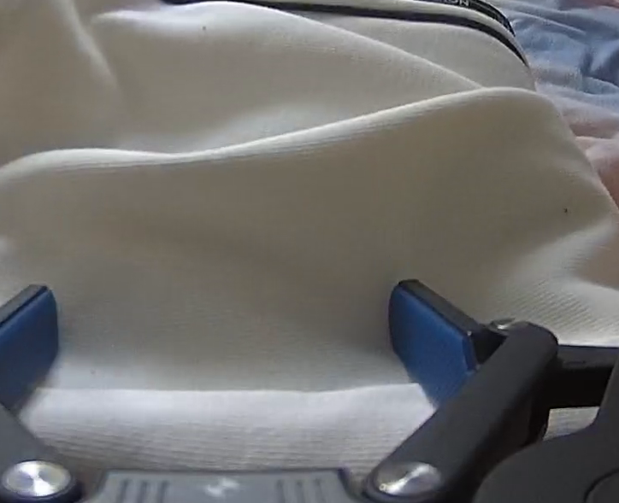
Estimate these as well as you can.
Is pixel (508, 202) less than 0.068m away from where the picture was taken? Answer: No
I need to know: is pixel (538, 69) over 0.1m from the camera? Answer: Yes
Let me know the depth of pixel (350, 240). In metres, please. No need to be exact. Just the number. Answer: 0.15
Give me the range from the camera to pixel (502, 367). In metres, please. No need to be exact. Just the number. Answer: 0.09
